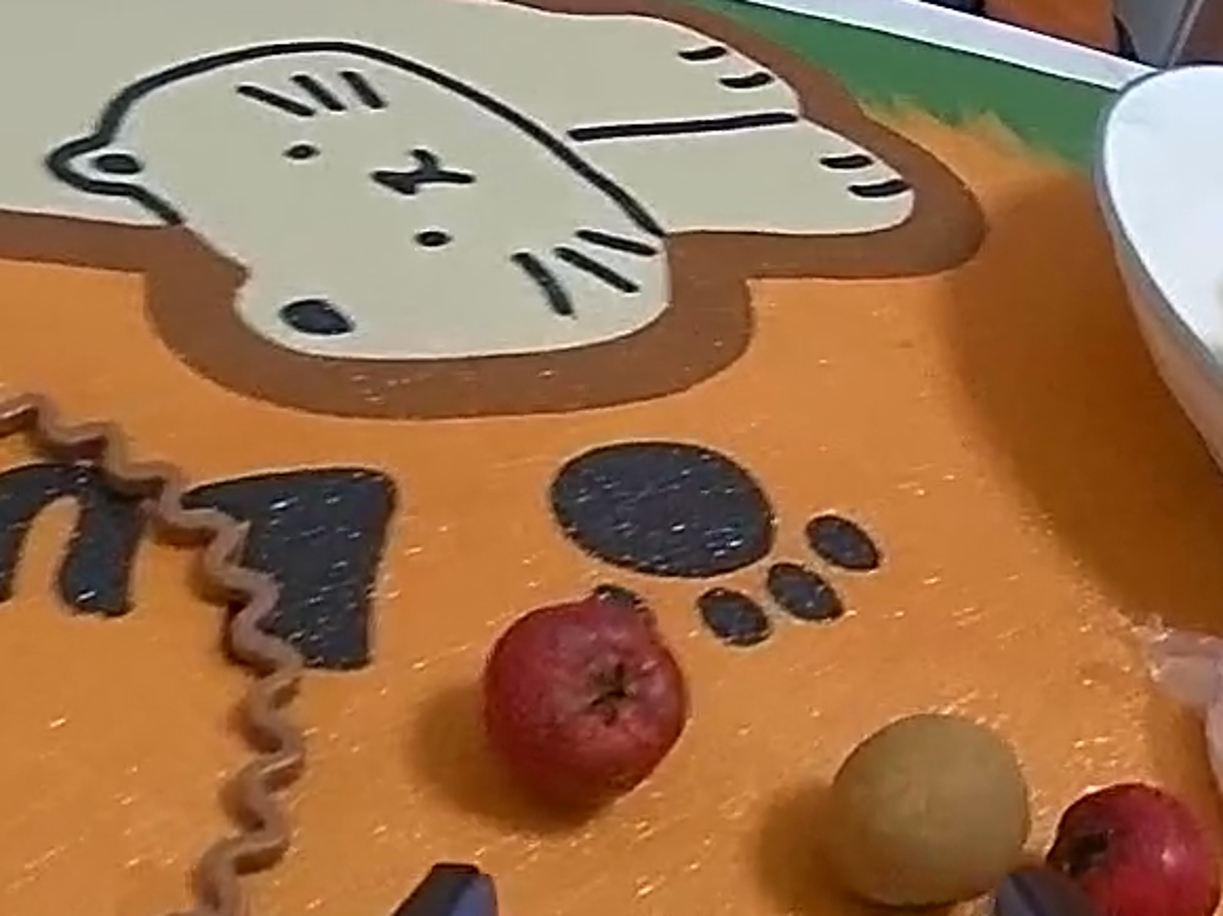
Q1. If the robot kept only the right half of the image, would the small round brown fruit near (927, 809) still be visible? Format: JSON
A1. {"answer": "yes"}

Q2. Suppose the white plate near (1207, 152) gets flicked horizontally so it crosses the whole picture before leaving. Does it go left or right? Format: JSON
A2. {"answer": "left"}

